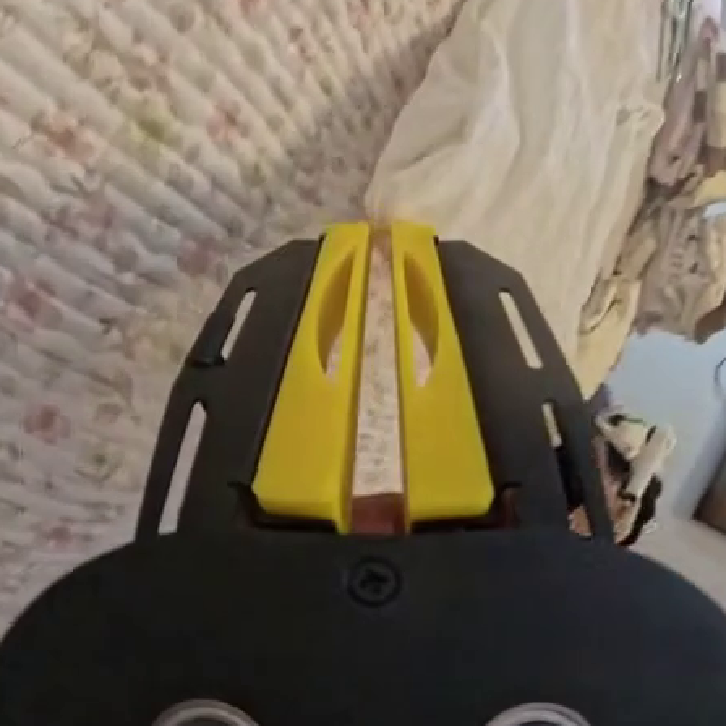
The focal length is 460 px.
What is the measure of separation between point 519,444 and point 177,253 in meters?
0.124

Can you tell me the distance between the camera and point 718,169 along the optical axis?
744mm

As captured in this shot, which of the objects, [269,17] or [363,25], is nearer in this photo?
[269,17]

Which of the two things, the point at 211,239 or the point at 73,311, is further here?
the point at 211,239

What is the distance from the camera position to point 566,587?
2.12 inches

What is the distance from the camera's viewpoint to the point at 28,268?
0.114 meters

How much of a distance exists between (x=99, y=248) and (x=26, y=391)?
5.5 cm

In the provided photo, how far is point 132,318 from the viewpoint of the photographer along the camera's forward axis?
5.70 inches

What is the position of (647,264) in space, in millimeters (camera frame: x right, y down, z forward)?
(673, -197, 938)

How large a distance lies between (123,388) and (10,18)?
12.0 cm

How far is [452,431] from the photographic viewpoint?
7.7 centimetres

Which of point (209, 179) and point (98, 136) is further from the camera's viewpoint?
point (209, 179)

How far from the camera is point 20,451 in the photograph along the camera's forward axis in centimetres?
13.5

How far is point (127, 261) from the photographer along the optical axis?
134 mm

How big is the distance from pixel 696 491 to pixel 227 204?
295.3 centimetres

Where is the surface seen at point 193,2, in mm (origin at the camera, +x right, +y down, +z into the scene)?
(-53, -101, 101)

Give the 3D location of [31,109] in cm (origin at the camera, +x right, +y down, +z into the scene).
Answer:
(-9.0, -5.9, 9.0)

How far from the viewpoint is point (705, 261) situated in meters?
0.811

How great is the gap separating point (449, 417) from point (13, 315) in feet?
0.421

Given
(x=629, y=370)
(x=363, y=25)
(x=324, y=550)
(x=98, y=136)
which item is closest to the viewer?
(x=324, y=550)

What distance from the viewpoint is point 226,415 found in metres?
0.079

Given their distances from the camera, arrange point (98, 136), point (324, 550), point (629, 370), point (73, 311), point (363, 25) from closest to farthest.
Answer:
point (324, 550), point (98, 136), point (73, 311), point (363, 25), point (629, 370)

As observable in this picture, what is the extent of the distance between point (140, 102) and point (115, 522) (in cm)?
15.6
